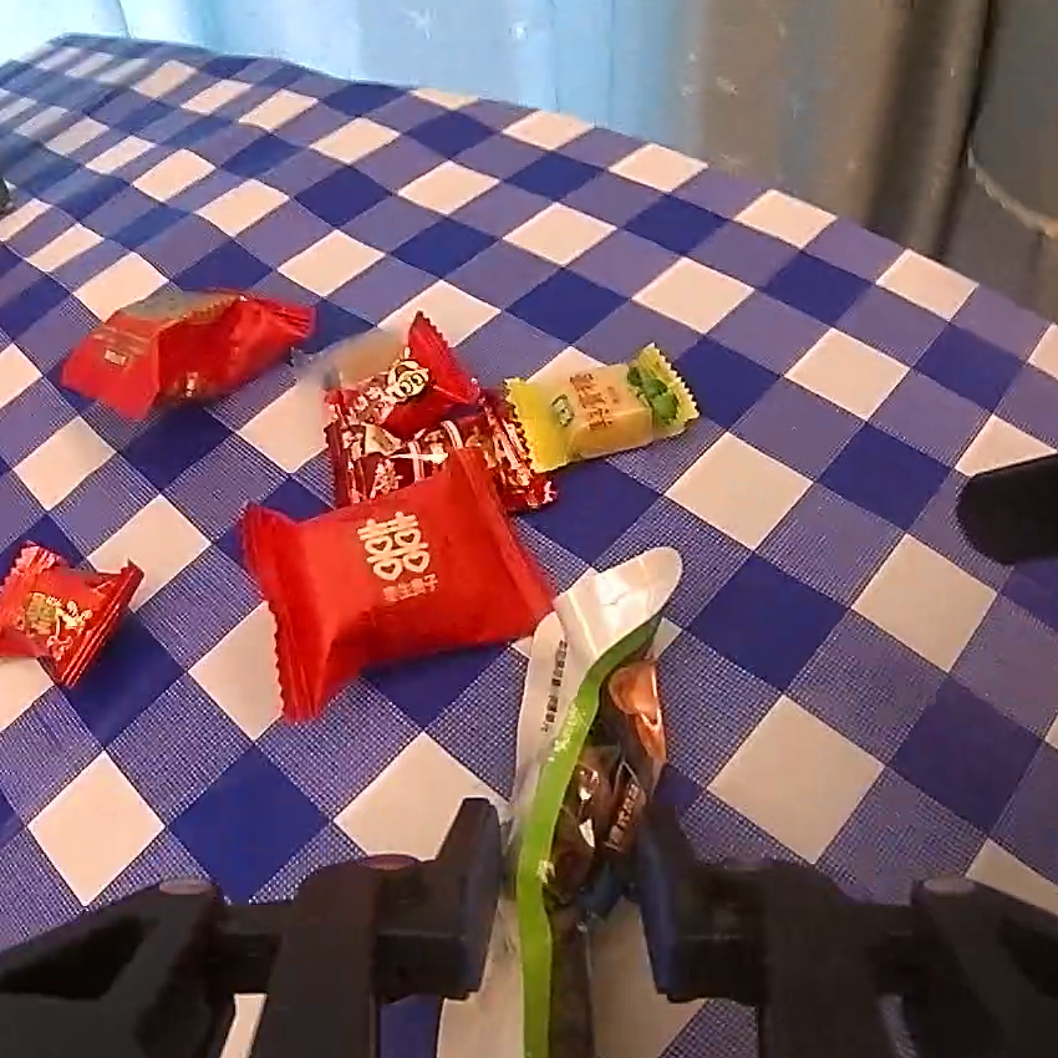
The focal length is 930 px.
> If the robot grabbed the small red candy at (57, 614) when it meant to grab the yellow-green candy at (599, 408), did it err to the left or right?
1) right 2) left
2) left
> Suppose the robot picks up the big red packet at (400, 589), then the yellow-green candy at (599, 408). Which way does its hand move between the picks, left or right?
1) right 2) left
1) right
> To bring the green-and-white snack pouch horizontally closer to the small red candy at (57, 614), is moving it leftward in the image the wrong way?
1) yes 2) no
2) no
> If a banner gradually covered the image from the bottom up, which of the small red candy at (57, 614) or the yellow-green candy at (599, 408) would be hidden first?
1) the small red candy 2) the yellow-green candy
1) the small red candy
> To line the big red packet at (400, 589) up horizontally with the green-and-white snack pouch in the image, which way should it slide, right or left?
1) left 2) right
2) right
